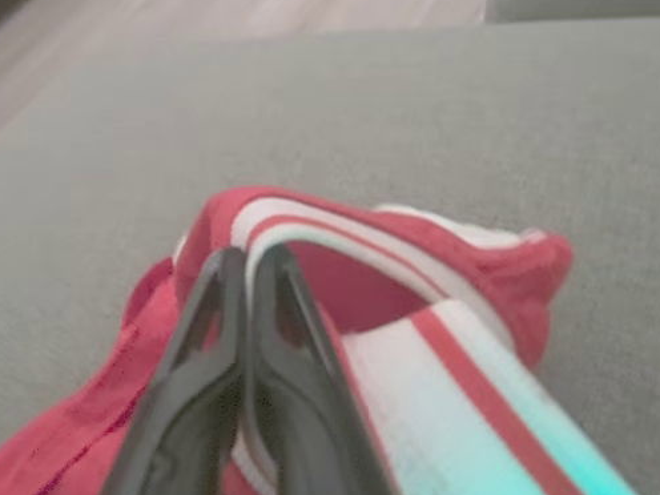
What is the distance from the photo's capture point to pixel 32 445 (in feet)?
0.861

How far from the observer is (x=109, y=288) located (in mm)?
377

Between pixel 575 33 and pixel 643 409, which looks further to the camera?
pixel 575 33

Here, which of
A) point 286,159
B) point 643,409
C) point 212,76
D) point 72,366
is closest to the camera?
point 643,409

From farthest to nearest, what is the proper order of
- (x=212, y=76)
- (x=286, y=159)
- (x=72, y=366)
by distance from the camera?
(x=212, y=76) > (x=286, y=159) > (x=72, y=366)

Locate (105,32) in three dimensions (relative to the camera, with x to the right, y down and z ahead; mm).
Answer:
(-594, -573, 1659)

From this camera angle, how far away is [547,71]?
0.388m

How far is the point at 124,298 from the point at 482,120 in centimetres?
22.3

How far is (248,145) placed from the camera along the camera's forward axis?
1.400 ft

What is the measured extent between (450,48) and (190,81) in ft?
0.699

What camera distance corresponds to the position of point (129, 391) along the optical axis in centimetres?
26.0

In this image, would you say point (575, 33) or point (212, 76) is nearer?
point (575, 33)

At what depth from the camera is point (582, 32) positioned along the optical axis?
0.409 meters

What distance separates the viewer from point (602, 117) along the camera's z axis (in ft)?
1.126

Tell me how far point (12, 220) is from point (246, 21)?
1.071 metres

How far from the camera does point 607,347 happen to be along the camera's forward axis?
25.9 cm

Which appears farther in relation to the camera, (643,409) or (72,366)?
(72,366)

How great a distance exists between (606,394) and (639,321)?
0.033 m

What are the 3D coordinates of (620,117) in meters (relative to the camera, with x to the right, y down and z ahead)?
(0.141, -0.064, 0.339)

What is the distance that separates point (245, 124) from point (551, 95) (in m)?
0.195

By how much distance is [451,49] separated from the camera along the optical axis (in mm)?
437

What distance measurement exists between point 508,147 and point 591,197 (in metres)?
0.055

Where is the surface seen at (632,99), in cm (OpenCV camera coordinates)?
(15.1, -7.5, 34.8)
